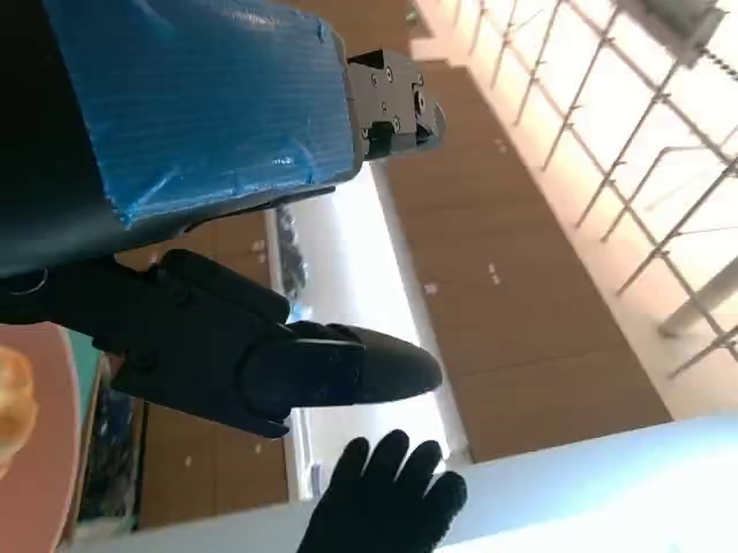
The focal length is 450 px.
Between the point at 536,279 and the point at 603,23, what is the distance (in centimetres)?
186.5

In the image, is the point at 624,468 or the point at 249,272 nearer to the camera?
the point at 624,468

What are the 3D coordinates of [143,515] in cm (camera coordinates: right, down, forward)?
(-75.6, 79.8, 151.2)

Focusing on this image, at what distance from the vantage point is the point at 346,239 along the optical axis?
8.904ft

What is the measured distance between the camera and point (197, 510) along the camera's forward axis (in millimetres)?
1540

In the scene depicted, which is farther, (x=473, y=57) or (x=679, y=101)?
(x=473, y=57)

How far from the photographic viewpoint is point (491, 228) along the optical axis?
2.462 m

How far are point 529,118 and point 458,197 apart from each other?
1243 millimetres

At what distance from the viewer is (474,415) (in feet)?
6.117

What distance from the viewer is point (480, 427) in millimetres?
1836

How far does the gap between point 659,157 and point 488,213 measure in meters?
1.071

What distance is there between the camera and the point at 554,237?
7.974 ft

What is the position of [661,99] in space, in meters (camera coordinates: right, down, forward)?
(1.692, -1.037, 2.577)

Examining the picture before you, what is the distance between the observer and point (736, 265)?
209.3 centimetres

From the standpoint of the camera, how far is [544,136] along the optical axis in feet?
10.612

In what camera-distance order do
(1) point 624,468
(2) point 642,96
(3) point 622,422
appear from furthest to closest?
(2) point 642,96
(3) point 622,422
(1) point 624,468

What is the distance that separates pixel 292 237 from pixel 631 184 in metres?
2.119

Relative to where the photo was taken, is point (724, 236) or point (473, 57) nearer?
point (724, 236)

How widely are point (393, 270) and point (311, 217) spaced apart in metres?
0.633

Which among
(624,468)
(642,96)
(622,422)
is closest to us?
(624,468)

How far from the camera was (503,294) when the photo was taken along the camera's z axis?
2.209 m

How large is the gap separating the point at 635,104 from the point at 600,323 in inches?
58.90

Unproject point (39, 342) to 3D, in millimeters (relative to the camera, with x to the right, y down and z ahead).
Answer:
(-208, 40, 284)
